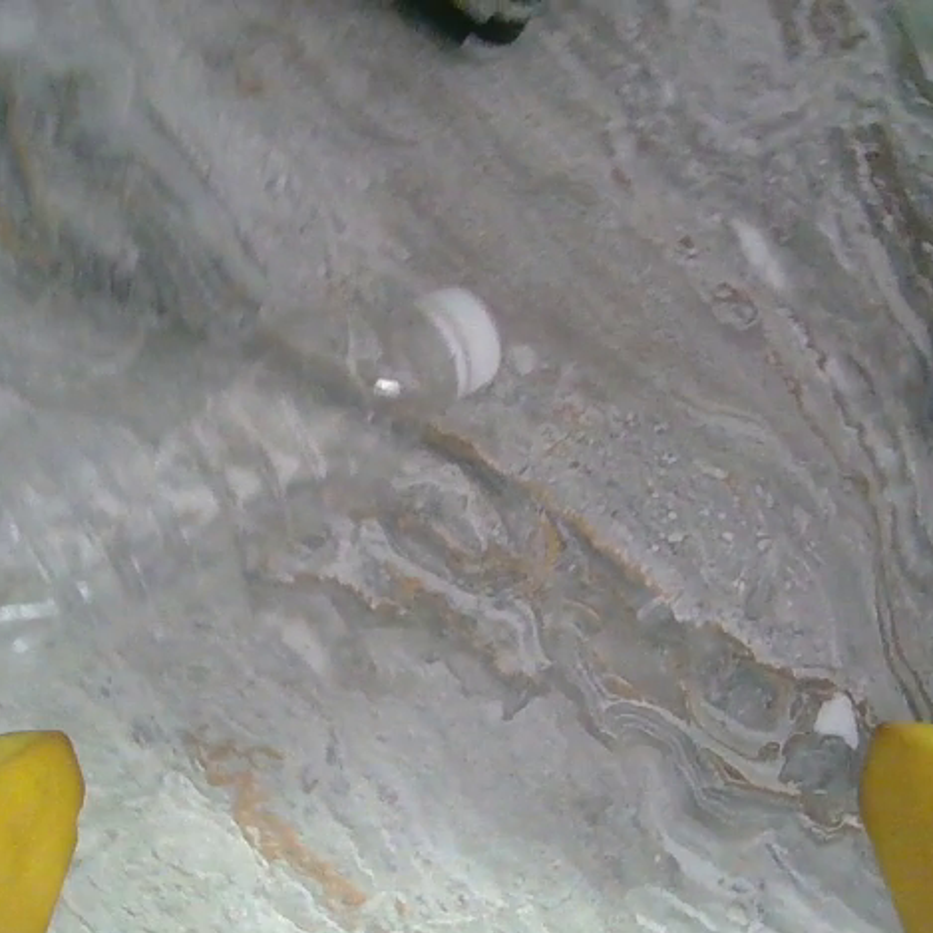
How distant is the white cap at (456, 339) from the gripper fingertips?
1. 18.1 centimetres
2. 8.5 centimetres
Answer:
1.
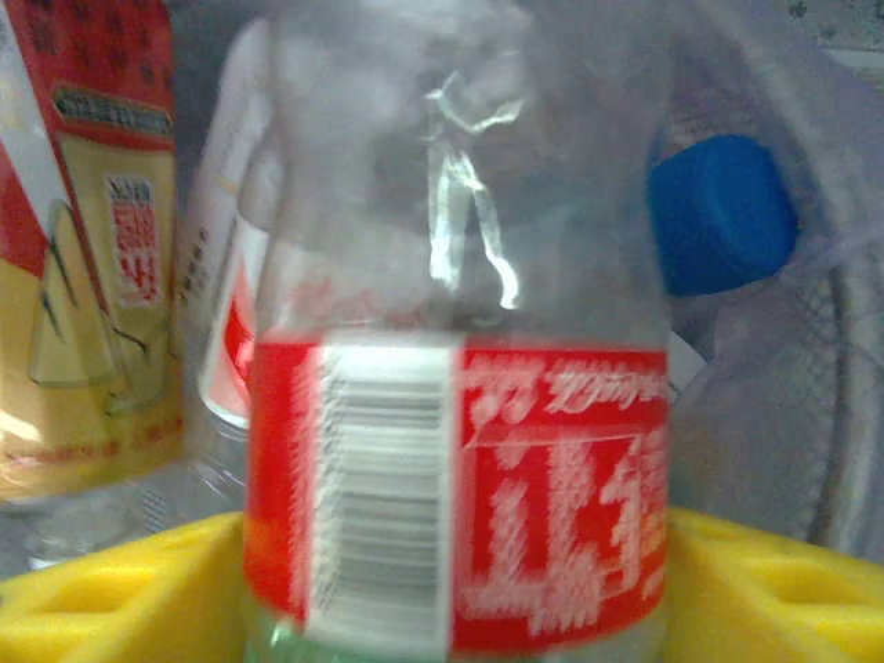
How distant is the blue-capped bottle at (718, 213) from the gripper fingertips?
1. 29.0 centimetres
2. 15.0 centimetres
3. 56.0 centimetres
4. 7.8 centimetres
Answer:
4.
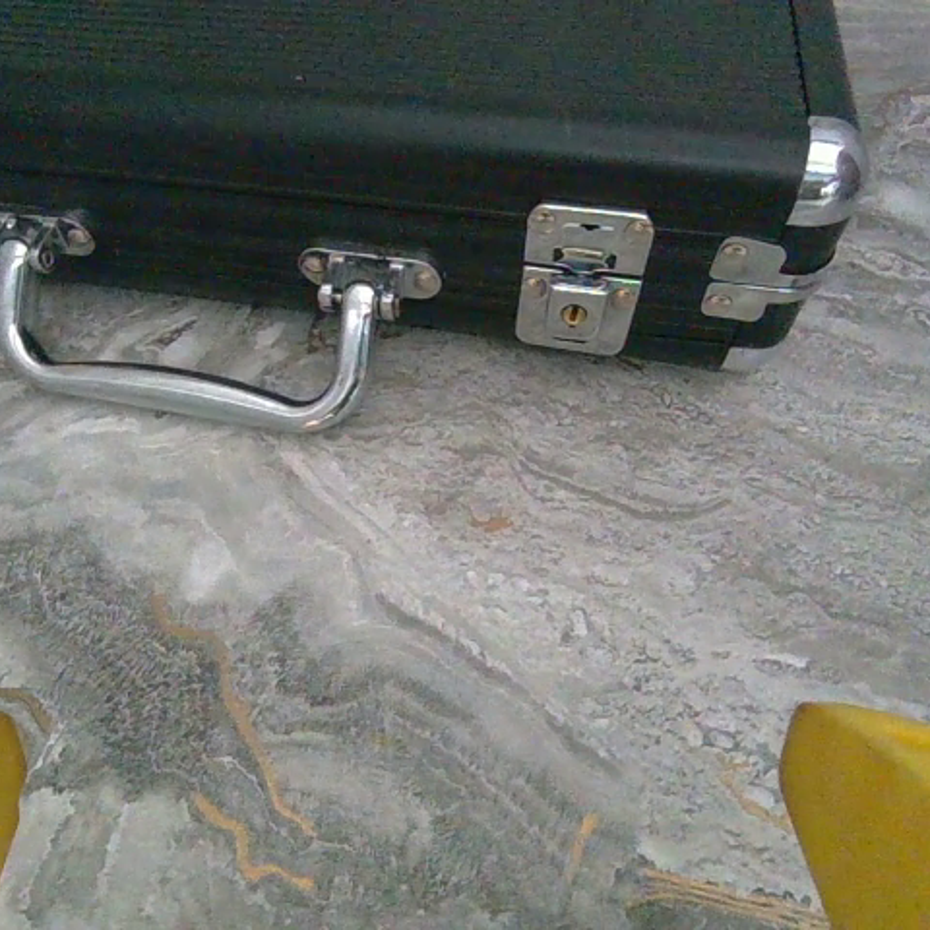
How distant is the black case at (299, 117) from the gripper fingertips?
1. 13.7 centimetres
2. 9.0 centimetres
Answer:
1.
